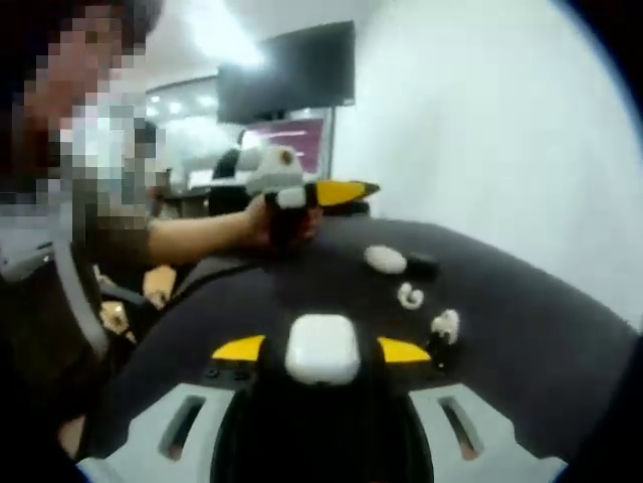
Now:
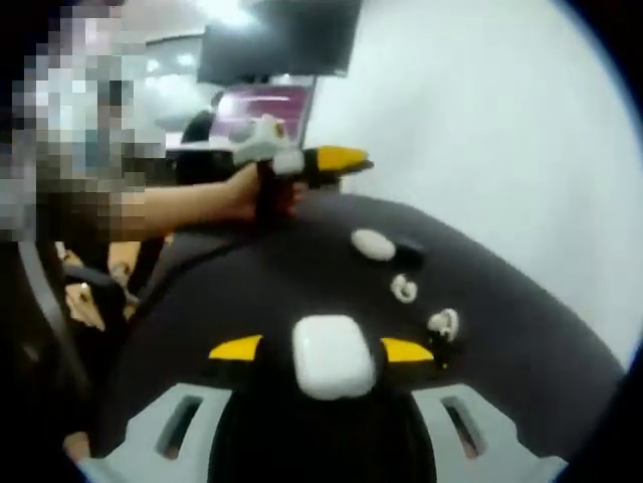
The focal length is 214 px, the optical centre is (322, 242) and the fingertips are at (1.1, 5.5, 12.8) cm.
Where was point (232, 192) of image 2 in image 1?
[247, 220]
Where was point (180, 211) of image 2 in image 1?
[203, 239]
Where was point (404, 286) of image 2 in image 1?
[410, 293]
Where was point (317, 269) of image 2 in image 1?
[327, 282]
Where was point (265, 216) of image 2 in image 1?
[281, 241]
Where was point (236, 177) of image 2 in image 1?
[249, 207]
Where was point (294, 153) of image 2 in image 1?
[299, 181]
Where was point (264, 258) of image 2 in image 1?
[278, 274]
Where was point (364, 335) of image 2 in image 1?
[355, 329]
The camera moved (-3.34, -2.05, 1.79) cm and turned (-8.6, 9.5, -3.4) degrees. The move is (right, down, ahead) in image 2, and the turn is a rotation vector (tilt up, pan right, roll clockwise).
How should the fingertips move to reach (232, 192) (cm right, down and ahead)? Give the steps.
Match in image 1: (247, 220)
Lens distortion: too large to triangulate
Depth by eye ≈ 25.9 cm
Right of the camera ≈ -11.8 cm
Down from the camera ≈ -6.6 cm
Offset = (right, down, depth) - fingertips = (-11.8, -6.6, 25.9) - (1.1, 5.5, 12.8) = (-12.9, -12.1, 13.1) cm
Is that point where the fingertips would close? no
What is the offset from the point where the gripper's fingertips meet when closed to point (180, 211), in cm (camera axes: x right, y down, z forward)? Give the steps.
Match in image 1: (203, 239)
Lens distortion: too large to triangulate
Depth by eye ≈ 23.6 cm
Right of the camera ≈ -18.8 cm
Down from the camera ≈ -4.1 cm
Offset = (right, down, depth) - fingertips = (-18.8, -4.1, 23.6) - (1.1, 5.5, 12.8) = (-19.9, -9.6, 10.8) cm
Is that point where the fingertips would close? no
